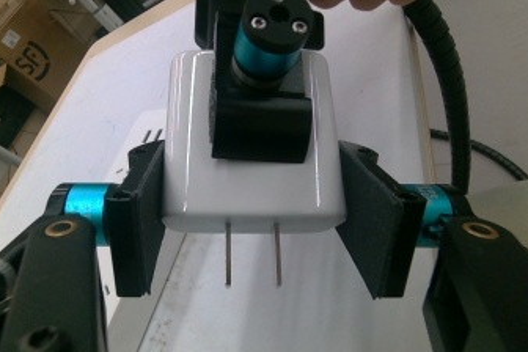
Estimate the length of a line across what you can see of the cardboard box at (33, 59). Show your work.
True size ≈ 58.4 cm
Edge pixels: (10, 85), (62, 28)
Size in pixels = sqrt((62 - 10)^2 + (85 - 28)^2) = 77 px
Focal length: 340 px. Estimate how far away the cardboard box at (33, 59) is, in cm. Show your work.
Distance from the camera = focal length * true size / size in pixels = 340 * 58.4 / 77 = 257.9 cm
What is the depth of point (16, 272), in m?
0.071
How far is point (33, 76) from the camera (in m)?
2.432
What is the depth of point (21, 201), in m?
0.438
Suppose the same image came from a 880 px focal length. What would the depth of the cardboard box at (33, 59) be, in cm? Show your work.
Distance from the camera = focal length * true size / size in pixels = 880 * 58.4 / 77 = 667.4 cm
